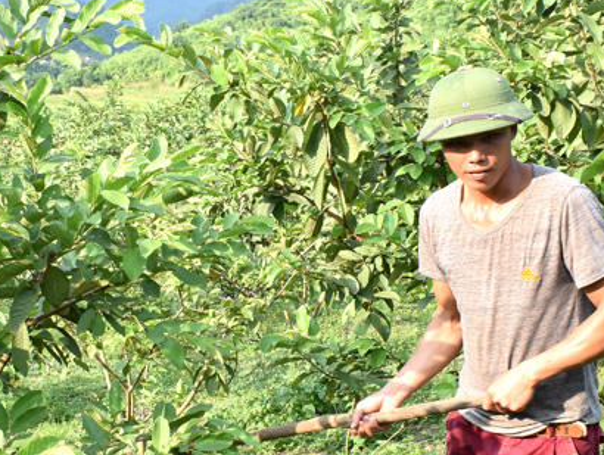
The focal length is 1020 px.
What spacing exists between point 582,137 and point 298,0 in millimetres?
1353

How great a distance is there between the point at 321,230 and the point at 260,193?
0.32m

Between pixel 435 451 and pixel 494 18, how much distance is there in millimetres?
2166

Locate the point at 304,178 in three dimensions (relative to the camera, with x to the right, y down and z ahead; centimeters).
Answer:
(1, -20, 433)

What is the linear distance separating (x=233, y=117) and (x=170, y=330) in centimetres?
213

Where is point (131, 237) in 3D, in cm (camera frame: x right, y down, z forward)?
(-38, 2, 225)

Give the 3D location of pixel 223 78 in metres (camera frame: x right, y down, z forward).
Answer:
(-0.31, -0.57, 4.04)

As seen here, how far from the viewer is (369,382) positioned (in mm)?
3471

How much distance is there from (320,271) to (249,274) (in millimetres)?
652

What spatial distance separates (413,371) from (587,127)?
1.52 meters

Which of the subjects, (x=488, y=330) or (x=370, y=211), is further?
(x=370, y=211)

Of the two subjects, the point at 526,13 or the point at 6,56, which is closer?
the point at 6,56

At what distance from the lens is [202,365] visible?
3.36 m

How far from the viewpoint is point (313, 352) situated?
11.9 feet

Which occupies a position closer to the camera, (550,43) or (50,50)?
(50,50)

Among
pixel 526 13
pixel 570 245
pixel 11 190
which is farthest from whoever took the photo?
pixel 526 13

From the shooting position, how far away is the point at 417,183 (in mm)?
4324

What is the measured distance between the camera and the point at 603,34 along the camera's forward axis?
13.4 feet

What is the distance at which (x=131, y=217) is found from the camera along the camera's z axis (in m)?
2.33

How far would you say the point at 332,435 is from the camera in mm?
5807

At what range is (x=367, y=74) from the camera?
4400 millimetres

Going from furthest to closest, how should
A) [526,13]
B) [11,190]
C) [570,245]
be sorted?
[526,13]
[570,245]
[11,190]

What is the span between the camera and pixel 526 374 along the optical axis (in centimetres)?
262
